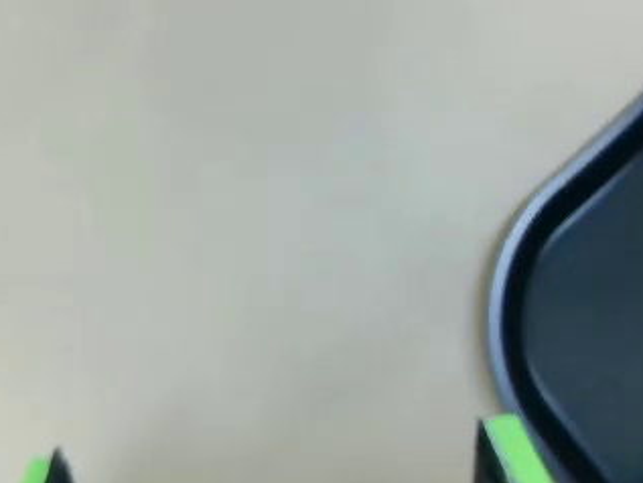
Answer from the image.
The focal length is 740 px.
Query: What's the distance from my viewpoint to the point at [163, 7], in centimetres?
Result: 26
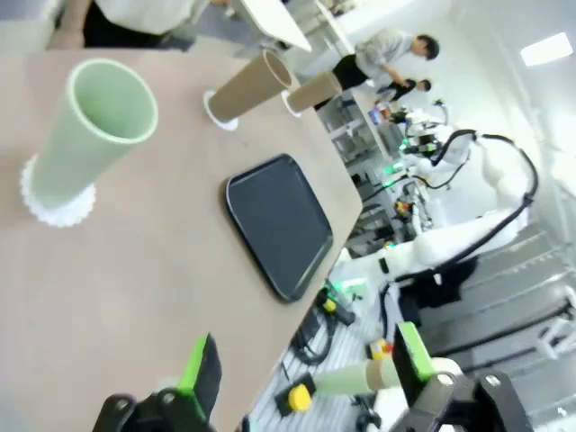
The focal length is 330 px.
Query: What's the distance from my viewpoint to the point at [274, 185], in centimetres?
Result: 71
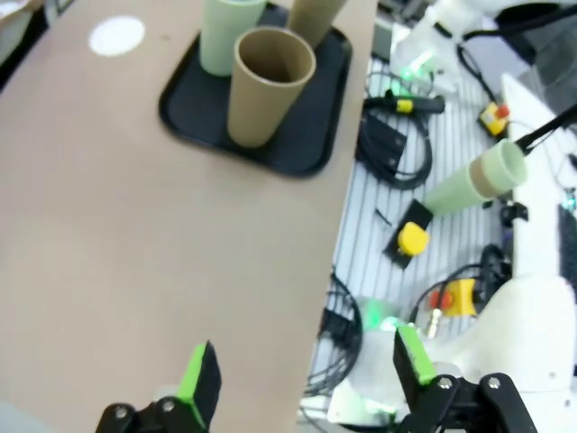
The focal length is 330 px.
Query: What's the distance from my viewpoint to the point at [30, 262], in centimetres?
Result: 33
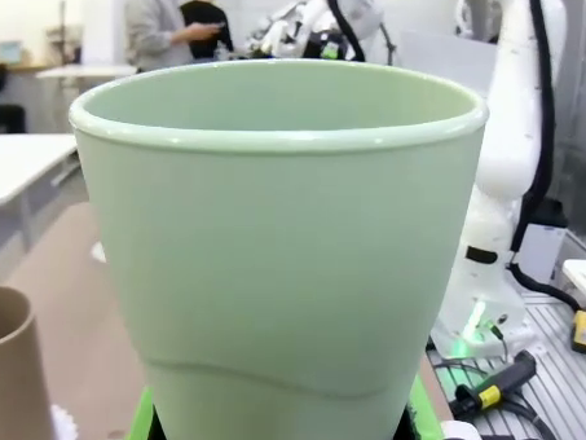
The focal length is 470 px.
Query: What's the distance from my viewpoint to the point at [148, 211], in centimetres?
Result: 6
